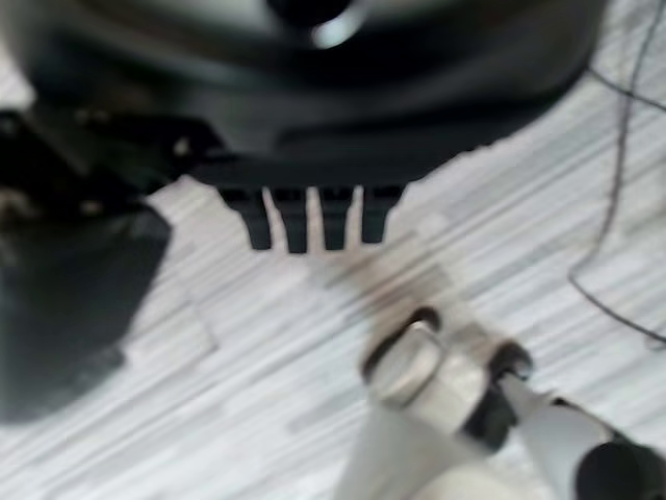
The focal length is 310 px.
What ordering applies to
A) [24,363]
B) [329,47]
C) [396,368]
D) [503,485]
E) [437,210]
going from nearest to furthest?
[329,47]
[24,363]
[503,485]
[396,368]
[437,210]

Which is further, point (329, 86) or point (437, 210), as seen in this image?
point (437, 210)

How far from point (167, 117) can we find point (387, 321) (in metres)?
0.57

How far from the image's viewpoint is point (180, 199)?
0.66 m

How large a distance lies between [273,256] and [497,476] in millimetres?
501

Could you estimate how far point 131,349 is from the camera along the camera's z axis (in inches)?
26.64

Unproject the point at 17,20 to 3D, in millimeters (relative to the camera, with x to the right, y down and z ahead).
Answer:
(-45, -35, 43)

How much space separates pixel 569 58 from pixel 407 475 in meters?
0.25

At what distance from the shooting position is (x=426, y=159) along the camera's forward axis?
0.07m

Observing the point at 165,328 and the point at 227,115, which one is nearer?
the point at 227,115

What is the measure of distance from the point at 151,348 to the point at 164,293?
12.3cm

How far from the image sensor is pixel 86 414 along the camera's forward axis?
700 millimetres

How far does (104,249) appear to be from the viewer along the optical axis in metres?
0.06

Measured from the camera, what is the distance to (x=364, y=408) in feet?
1.96

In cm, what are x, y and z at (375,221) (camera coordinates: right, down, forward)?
(1.8, -1.6, 13.1)

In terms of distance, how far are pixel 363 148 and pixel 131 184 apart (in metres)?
0.05

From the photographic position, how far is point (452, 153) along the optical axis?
6.4cm

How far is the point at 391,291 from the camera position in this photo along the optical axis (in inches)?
23.35

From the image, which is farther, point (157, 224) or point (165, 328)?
point (165, 328)

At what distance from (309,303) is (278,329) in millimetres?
84

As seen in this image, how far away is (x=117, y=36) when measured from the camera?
0.136 ft

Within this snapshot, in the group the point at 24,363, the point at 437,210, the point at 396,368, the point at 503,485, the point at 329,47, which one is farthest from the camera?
the point at 437,210

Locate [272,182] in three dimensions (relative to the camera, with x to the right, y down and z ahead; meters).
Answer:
(-0.014, -0.019, 0.075)
